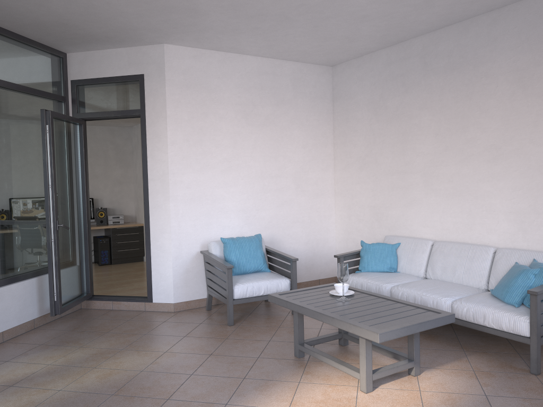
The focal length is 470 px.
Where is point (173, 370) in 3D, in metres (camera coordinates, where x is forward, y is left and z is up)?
(3.53, 0.74, -1.25)

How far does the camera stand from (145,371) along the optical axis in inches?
139

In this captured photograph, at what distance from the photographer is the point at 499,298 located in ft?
12.1

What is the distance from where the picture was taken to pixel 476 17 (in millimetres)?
4414

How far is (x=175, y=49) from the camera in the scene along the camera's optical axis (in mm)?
5081

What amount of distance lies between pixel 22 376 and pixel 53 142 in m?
2.20

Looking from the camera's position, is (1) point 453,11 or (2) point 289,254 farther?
(2) point 289,254

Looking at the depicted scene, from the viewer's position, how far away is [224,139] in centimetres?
541

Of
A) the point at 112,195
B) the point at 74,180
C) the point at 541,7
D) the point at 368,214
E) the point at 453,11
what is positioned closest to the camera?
the point at 541,7

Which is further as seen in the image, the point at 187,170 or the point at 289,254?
the point at 289,254

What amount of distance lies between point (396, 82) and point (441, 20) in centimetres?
91

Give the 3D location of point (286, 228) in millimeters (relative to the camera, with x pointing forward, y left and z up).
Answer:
(5895, -183, -309)

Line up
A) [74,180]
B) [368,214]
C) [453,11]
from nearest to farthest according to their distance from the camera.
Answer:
[453,11]
[74,180]
[368,214]

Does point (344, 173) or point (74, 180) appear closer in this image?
point (74, 180)

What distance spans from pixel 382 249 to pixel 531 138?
1.78 metres

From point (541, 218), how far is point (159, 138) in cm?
376

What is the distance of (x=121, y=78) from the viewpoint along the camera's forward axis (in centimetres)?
515

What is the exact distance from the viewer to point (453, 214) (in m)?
4.74

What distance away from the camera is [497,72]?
168 inches

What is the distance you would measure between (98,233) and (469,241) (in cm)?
718

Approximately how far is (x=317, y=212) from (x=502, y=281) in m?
2.75

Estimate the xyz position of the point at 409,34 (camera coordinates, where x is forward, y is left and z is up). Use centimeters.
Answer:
(493, -145, 177)

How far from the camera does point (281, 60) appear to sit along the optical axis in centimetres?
580
